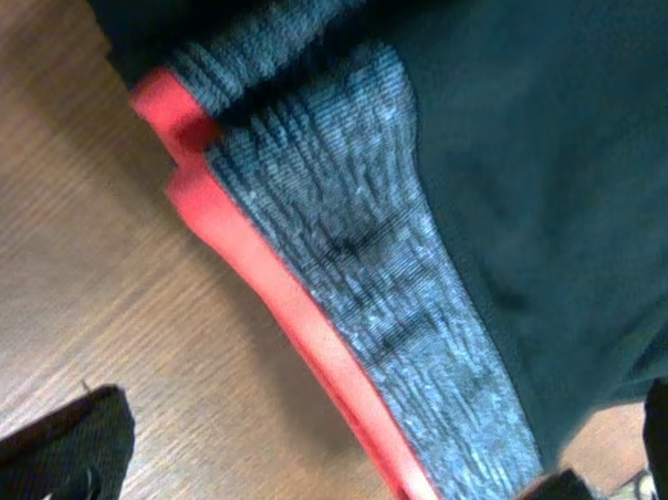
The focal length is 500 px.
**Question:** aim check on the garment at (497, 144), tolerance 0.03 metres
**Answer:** no

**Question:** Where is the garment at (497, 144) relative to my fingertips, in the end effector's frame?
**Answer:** 0.038 metres right, 0.033 metres up and 0.075 metres forward

